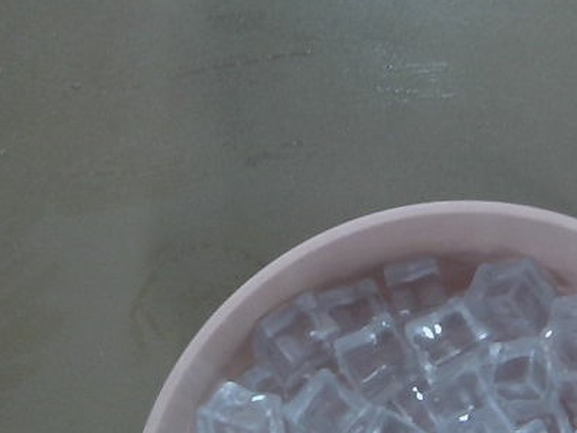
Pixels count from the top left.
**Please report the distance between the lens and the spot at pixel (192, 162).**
around 30.6 cm

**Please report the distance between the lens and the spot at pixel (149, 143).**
around 30.9 cm

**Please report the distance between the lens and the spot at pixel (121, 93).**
around 31.3 cm

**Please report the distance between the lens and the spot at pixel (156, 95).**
around 31.2 cm

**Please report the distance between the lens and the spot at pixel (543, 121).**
around 29.3 cm

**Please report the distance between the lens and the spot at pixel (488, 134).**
around 29.4 cm

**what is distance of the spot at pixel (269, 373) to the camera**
around 23.2 cm

